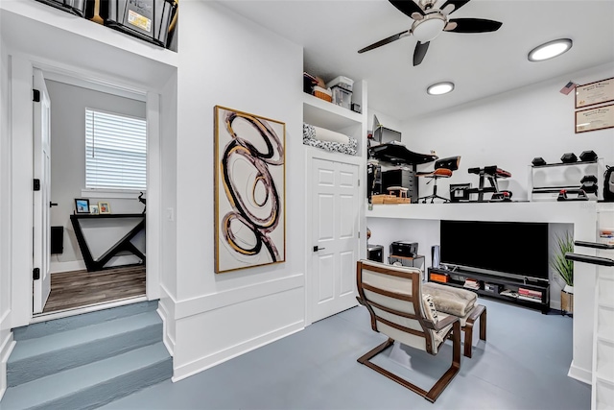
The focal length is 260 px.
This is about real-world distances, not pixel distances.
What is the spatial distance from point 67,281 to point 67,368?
5.09 feet

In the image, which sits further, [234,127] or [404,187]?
[404,187]

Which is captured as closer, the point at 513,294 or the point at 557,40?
the point at 557,40

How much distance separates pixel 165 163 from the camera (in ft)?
7.98

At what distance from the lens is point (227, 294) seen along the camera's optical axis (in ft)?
7.72

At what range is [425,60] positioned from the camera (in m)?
3.16

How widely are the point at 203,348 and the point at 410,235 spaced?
4075mm

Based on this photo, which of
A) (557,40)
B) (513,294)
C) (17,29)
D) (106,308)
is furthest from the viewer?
(513,294)

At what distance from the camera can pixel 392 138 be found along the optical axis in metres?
4.75

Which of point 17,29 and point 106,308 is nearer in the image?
point 17,29

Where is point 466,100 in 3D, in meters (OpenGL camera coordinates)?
(2.69, 1.76, -4.30)

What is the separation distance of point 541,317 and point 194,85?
473 centimetres

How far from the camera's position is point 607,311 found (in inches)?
73.4

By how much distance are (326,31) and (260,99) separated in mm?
997

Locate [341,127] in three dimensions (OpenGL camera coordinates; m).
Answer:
(0.51, 1.16, -3.80)

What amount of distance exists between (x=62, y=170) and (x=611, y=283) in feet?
19.8

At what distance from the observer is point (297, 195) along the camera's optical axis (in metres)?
2.88

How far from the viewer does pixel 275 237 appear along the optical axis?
2.63 meters

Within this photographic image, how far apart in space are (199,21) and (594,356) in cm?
387

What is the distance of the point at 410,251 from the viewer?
457 cm

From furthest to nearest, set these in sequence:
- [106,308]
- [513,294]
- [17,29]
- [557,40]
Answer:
1. [513,294]
2. [557,40]
3. [106,308]
4. [17,29]

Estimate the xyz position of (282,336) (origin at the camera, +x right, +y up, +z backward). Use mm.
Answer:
(-262, -1407, -2732)

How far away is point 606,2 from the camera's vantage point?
2.21 meters
